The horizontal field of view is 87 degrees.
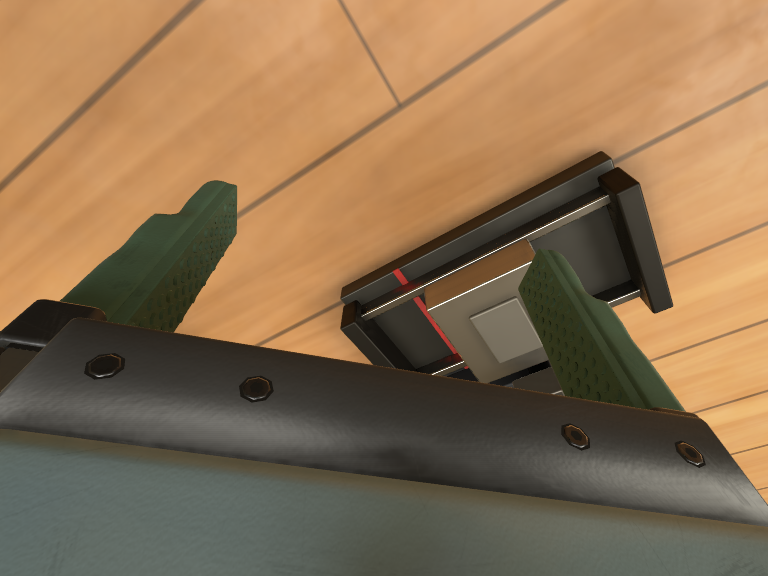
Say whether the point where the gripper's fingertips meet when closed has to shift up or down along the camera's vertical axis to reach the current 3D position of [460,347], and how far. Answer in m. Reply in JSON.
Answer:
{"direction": "down", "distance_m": 0.067}

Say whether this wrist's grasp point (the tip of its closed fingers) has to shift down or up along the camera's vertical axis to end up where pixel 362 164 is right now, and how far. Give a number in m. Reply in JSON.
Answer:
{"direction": "up", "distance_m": 0.077}

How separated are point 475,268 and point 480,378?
0.105 metres

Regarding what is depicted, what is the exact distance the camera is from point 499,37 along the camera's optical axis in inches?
10.24

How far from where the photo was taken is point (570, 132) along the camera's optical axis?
29.4 centimetres

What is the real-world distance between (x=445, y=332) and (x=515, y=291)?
6.4 centimetres

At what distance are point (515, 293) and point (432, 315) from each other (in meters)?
0.064

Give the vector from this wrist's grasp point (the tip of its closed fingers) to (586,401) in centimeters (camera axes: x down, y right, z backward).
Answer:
(3.8, 3.4, 8.0)

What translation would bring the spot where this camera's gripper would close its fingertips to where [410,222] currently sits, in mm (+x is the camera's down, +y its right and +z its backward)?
(-37, 20, -187)

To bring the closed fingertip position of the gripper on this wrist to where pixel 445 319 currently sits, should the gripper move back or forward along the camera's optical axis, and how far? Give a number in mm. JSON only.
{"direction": "forward", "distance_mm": 165}

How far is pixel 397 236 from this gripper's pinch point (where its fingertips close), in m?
0.197

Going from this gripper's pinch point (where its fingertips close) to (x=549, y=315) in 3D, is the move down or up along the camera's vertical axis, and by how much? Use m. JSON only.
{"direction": "down", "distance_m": 0.027}

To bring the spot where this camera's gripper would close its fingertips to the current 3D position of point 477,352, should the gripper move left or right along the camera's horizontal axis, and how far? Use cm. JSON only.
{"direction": "right", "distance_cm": 7.6}

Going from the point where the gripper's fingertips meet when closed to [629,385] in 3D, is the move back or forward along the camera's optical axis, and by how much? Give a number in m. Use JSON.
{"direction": "back", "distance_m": 0.053}

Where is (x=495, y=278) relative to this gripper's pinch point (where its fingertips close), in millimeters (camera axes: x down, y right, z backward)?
(11, 79, -142)

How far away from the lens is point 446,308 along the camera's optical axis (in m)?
0.311

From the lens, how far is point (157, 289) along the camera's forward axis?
9.1cm

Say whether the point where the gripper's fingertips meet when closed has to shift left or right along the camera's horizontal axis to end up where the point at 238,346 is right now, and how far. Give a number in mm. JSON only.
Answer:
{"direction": "left", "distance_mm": 25}

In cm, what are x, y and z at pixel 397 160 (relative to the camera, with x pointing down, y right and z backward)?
(-9.7, 1.0, -30.8)

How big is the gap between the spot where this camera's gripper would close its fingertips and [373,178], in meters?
0.179
